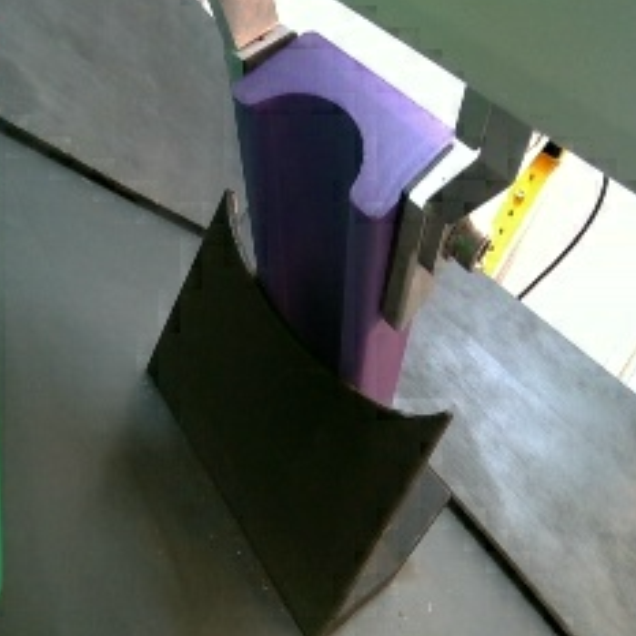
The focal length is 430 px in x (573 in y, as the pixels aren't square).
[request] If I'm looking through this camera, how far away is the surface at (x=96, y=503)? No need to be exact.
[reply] 5 in
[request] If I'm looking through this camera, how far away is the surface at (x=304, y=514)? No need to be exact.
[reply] 6 in
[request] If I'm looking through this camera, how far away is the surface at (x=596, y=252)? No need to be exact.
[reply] 23 in
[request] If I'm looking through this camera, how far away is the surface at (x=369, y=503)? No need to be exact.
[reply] 6 in
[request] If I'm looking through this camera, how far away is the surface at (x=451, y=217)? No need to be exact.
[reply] 4 in
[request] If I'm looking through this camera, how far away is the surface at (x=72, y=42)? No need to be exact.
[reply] 13 in
